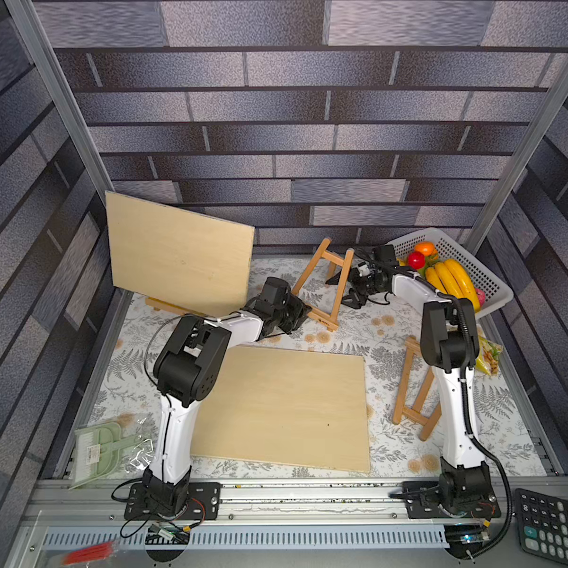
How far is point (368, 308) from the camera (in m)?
1.096
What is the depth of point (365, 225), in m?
1.175
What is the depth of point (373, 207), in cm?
112.3
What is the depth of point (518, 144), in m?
0.946
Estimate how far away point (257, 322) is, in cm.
74.8
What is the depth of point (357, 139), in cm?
95.6
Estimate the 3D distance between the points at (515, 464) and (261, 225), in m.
0.958
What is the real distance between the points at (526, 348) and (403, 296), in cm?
44.1
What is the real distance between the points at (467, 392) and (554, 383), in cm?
39.0
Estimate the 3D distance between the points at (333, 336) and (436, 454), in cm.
39.2
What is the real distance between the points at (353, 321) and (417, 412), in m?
0.314
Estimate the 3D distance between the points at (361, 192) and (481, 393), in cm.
67.1
